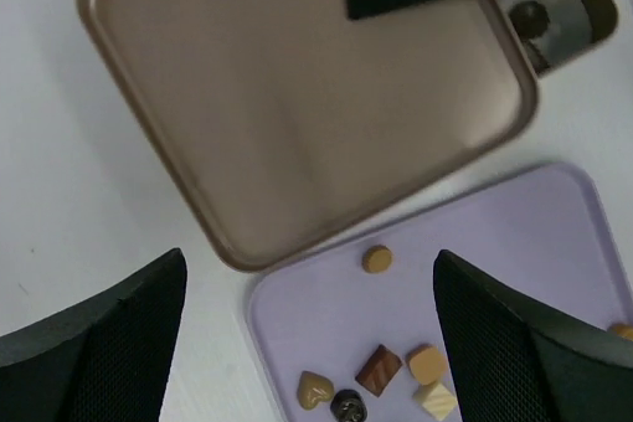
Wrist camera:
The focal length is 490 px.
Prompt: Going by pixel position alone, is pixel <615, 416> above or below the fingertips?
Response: Below.

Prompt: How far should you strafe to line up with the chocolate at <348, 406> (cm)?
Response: Right 2.5 cm.

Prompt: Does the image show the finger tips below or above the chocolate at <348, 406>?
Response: Above.

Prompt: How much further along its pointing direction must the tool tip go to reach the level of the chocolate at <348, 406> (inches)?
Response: 1.5 in.

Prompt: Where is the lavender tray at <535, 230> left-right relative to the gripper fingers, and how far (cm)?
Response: Right 18.6 cm.

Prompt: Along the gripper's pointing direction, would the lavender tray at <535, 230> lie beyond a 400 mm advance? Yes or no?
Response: No.

